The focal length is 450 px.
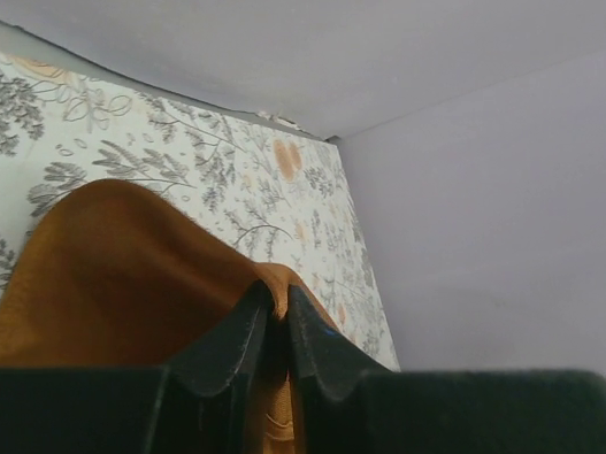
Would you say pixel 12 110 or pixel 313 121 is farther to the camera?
pixel 313 121

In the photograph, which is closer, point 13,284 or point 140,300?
point 13,284

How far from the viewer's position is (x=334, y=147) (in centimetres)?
63.6

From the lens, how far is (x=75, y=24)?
0.194 meters

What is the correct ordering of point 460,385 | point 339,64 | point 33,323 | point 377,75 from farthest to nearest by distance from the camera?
point 377,75 → point 339,64 → point 33,323 → point 460,385

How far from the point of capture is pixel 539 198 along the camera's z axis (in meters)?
0.633

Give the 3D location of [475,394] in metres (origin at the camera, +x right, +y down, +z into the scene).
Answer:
(0.012, 0.012, 0.033)

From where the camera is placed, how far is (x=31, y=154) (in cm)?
15.4

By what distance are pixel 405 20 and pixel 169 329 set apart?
0.273 meters

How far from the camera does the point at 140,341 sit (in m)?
0.149

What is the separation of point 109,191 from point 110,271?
0.097ft

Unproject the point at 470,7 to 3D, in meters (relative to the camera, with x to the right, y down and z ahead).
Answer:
(0.121, -0.159, 0.333)

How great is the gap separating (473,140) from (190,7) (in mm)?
529

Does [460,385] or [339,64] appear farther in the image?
[339,64]

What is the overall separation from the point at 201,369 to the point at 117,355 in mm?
84

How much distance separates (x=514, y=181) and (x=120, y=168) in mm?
583

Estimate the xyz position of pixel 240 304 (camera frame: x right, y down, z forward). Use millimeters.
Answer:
(-17, 21, 120)

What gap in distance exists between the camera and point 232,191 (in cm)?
29.8

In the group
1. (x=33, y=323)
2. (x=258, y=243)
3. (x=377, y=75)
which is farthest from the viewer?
(x=377, y=75)

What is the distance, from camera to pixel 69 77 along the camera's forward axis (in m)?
0.181

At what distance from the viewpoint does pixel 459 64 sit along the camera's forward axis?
488mm

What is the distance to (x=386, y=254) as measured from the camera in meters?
0.696

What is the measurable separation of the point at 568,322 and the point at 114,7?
0.670 meters
